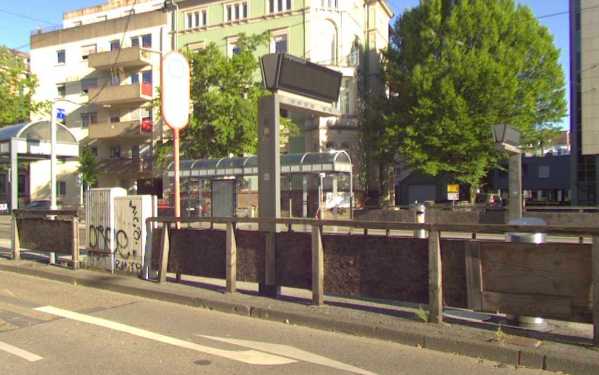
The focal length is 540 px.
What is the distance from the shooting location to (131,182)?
134 feet

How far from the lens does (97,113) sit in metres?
42.4

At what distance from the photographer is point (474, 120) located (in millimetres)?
30080

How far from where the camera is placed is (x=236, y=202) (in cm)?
2252

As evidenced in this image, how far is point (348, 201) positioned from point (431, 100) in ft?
27.8

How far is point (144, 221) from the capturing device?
334 inches

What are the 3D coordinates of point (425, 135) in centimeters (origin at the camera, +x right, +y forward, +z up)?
(673, 3026, 276)

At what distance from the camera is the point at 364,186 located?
1618 inches

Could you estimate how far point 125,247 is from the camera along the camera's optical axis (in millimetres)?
8727

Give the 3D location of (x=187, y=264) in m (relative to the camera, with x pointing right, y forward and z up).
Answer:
(-1.66, 7.84, -1.12)

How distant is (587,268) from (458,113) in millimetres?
25533

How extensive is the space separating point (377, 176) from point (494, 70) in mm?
13644

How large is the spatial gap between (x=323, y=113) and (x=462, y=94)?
23385mm

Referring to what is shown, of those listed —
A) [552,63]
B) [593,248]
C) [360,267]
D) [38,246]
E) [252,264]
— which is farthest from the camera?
[552,63]

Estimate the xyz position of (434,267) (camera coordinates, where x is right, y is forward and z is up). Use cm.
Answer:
(137, 574, -80)

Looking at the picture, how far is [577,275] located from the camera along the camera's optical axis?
5.07 metres

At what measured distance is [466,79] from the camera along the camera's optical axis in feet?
97.0

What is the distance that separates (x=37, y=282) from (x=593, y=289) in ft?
26.2

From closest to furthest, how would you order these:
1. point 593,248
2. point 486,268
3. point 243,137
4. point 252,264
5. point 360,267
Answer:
point 593,248
point 486,268
point 360,267
point 252,264
point 243,137

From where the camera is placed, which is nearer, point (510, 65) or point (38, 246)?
point (38, 246)

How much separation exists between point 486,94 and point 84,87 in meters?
31.0

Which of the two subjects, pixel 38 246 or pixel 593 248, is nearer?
pixel 593 248

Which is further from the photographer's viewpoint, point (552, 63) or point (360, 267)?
point (552, 63)
